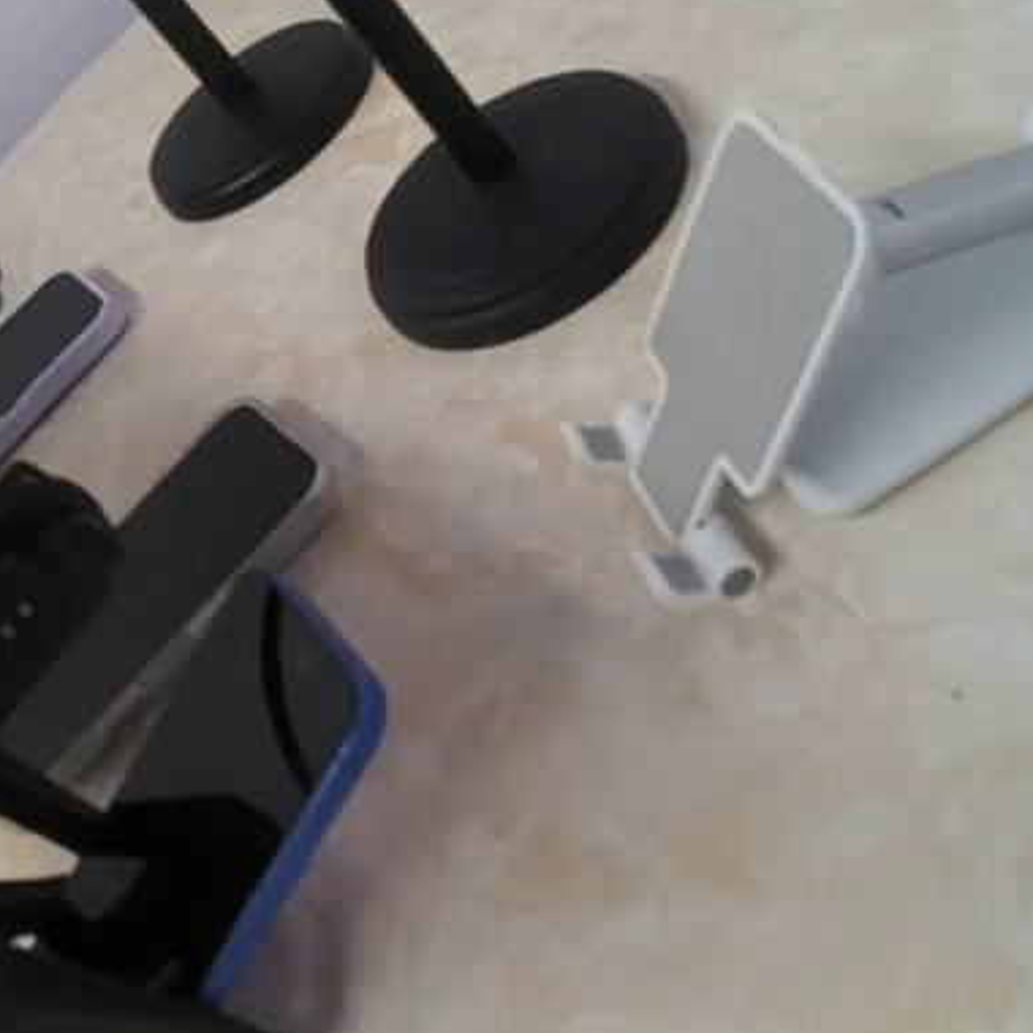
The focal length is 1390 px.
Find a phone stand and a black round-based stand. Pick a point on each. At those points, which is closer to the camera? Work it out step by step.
Phone stand: pixel (1007, 259), depth ≈ 31.0 cm
Black round-based stand: pixel (468, 265), depth ≈ 41.5 cm
Depths: 31.0 < 41.5
Answer: phone stand
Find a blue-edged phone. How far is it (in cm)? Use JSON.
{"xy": [270, 727], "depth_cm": 29.9}
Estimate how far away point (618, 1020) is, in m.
0.267
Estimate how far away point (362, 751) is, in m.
0.279
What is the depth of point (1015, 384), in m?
0.290
